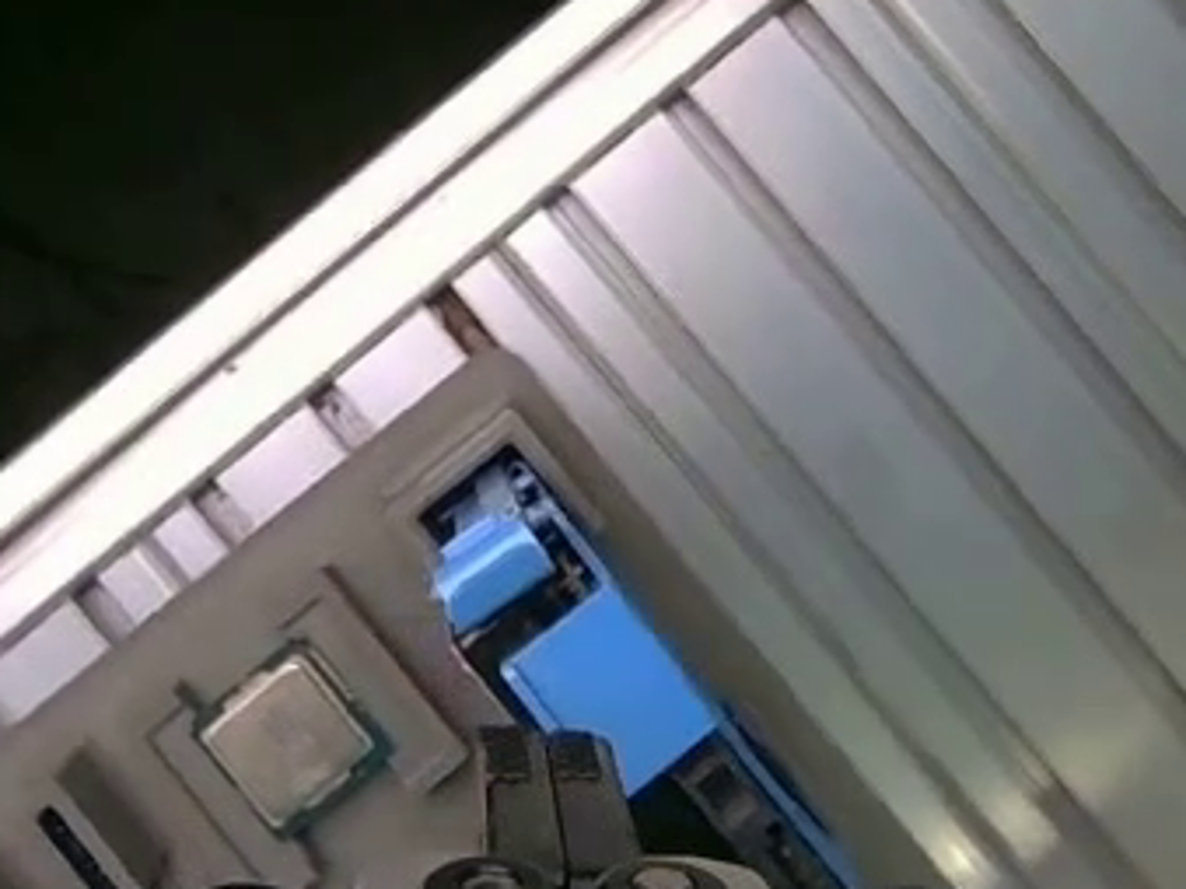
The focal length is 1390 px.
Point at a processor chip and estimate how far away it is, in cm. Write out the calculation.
Pixel: (292, 740)
Edge pixels: (243, 683), (335, 798)
Size in pixels = sqrt((335 - 243)**2 + (798 - 683)**2) = 147 px
Physical size ~ 3.6 cm
Depth = focal length * physical size / size in pixels = 1390 * 3.6 / 147 = 34.0 cm
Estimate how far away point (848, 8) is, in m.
0.363
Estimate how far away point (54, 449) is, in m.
0.359
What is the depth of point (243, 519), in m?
0.360
